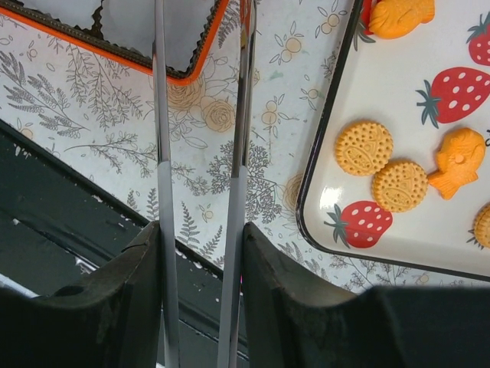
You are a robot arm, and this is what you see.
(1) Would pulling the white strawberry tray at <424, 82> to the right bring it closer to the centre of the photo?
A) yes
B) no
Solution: B)
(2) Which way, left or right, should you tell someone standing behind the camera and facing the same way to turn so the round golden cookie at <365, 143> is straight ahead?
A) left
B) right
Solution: B)
